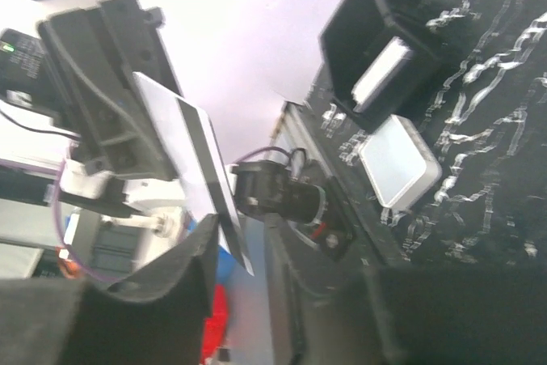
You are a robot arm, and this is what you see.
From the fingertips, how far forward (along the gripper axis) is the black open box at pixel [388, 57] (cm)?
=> 26.8
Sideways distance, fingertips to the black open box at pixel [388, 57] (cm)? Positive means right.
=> 16.5
